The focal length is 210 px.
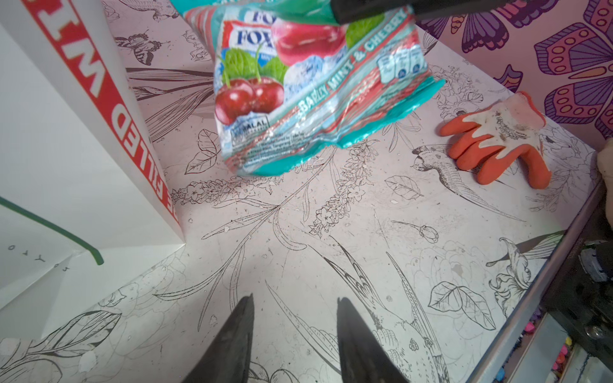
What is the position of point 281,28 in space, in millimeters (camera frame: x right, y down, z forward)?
(-7, -70, 100)

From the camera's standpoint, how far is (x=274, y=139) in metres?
0.103

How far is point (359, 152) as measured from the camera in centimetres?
29.6

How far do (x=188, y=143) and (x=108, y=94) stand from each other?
16.4cm

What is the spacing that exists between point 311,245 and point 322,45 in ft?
0.559

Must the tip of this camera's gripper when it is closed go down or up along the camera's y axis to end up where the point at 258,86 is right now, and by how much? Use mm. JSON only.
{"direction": "up", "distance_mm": 96}

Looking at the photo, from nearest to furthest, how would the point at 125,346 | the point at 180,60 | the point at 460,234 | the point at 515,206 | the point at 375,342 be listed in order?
the point at 375,342
the point at 125,346
the point at 460,234
the point at 515,206
the point at 180,60

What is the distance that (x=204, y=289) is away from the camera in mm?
190

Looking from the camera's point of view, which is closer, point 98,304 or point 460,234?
point 98,304

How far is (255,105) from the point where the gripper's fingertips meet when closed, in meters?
0.089

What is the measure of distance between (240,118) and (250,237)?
14.2 centimetres

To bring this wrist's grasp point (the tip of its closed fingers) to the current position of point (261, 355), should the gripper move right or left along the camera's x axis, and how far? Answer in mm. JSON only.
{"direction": "left", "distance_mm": 28}

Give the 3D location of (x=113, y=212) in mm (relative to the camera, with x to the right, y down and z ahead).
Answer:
(-114, 15, 134)

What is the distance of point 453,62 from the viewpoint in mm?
464

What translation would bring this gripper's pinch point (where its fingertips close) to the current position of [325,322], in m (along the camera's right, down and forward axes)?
(0.026, 0.062, 0.095)

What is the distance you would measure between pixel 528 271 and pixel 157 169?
0.392 meters

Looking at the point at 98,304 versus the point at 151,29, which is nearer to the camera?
the point at 98,304

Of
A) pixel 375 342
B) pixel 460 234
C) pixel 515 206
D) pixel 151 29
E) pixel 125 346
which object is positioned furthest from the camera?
pixel 151 29

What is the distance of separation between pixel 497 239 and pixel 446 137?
155mm

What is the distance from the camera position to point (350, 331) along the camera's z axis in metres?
0.078

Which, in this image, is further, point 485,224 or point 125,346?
point 485,224

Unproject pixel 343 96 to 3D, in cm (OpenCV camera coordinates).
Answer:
(2.3, -4.2, 10.5)

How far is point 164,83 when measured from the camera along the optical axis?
1.013 feet

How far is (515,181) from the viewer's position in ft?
1.015

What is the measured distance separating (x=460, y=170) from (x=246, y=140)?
329 mm

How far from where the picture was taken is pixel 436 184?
287mm

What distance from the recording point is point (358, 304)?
0.202 metres
